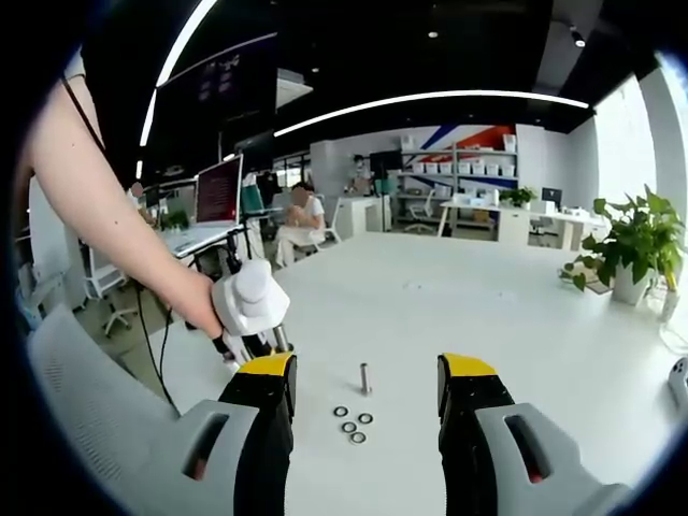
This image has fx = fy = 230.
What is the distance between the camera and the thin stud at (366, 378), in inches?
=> 10.8 in.
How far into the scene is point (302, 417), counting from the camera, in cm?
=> 24.3 cm.
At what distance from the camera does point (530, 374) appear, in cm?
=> 25.5 cm.
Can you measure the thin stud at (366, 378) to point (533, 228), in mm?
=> 4752 mm.
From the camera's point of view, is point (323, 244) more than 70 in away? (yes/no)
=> Yes.
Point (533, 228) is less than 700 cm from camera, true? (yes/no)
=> Yes.
